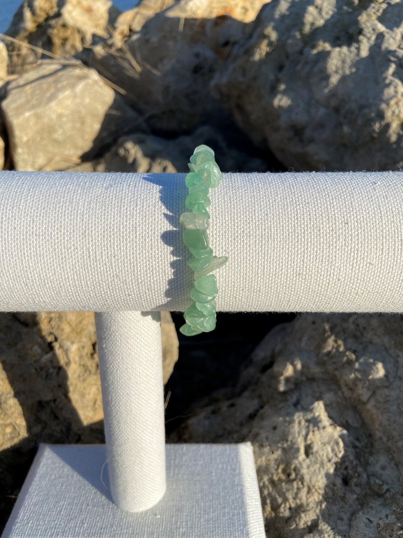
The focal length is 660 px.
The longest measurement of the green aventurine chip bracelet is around 6.5 cm.
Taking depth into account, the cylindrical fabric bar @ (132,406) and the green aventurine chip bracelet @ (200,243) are 8.6 cm apart.
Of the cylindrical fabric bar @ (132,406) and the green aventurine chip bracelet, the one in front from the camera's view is the green aventurine chip bracelet.
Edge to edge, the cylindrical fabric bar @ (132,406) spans 2.4 cm.
